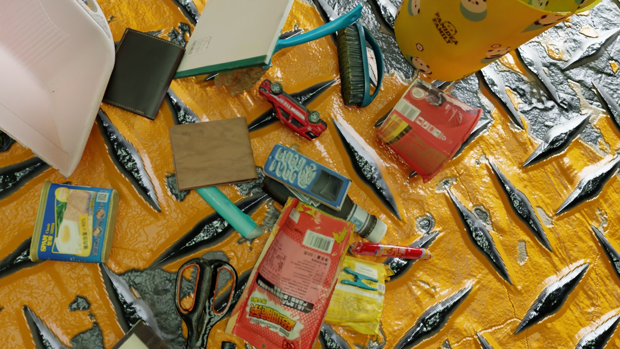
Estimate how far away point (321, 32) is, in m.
0.64
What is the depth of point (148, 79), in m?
0.64
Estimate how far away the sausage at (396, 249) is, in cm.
66.7
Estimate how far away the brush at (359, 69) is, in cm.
71.8
